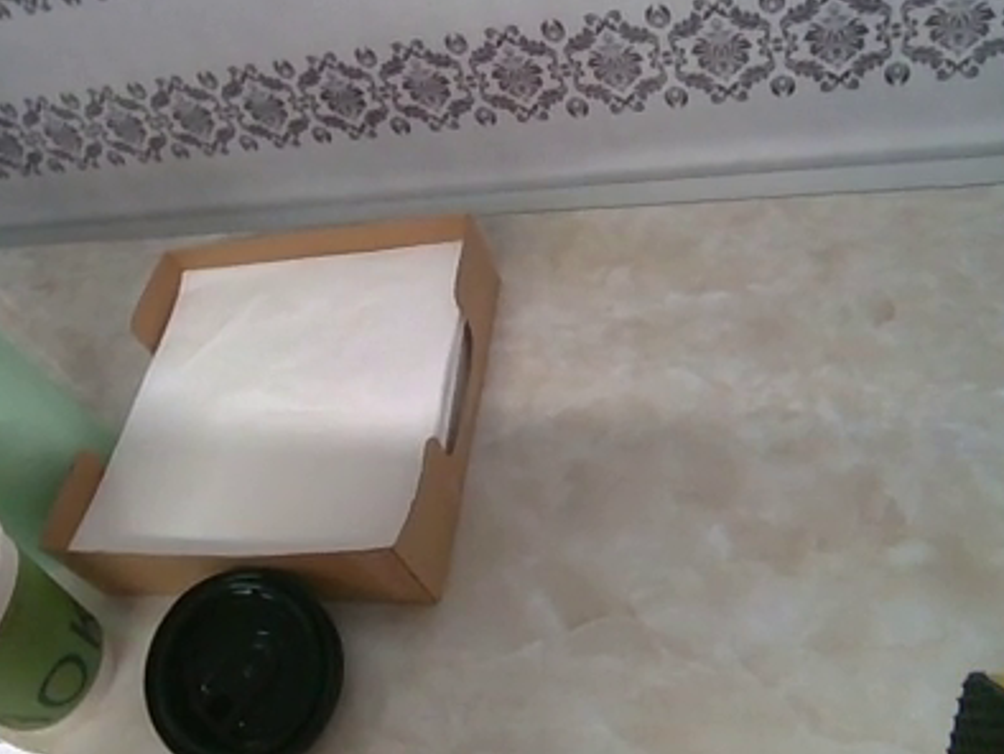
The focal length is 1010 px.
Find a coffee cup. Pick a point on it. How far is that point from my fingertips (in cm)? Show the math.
Where the fingertips would meet: pixel (473, 725), depth ≈ 9.3 cm
Coffee cup: pixel (245, 673), depth ≈ 46.9 cm
Ahead = object depth - fingertip depth = 46.9 - 9.3 = 37.6 cm
Right of the fingertips ≈ -10.4 cm
Down from the fingertips ≈ 11.8 cm
Straight-line distance = sqrt(ahead^2 + right^2 + down^2) = sqrt(37.6^2 + (-10.4)^2 + 11.8^2) = 40.8 cm
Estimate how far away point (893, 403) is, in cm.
46.6
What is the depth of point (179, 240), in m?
0.749
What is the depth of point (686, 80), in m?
0.571
